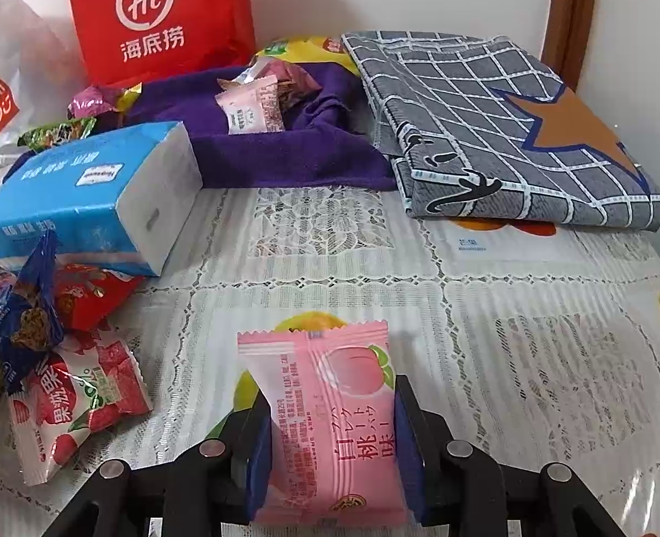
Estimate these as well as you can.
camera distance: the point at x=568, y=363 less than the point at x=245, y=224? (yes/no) Yes.
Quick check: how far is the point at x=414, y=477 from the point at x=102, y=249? 16.8 cm.
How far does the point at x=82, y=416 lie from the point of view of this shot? 9.7 cm.
